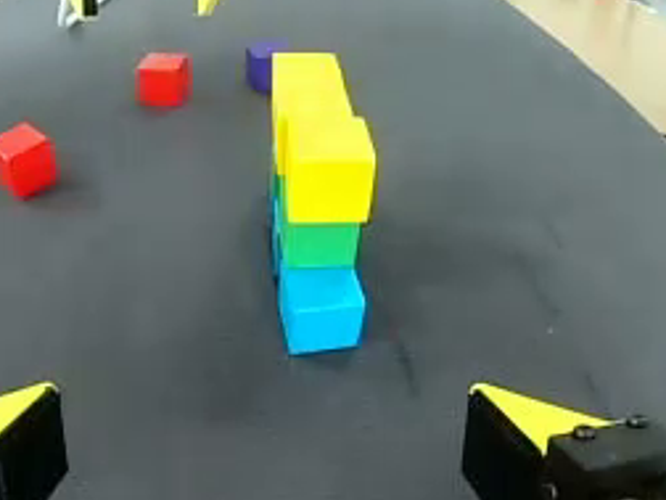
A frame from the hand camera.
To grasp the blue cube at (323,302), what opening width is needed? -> ~3.3 centimetres
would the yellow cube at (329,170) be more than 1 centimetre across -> Yep
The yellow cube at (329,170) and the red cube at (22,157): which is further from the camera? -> The red cube
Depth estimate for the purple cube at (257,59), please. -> ~40.5 centimetres
